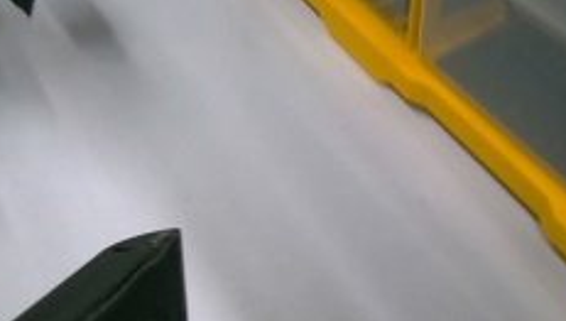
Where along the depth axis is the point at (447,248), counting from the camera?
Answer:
8.4 inches.
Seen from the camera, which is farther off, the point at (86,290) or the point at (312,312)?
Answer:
The point at (312,312).
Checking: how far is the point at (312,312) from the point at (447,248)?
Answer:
2.5 inches.
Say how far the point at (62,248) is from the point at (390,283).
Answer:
5.5 inches.
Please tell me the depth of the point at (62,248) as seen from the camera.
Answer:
9.3 inches.
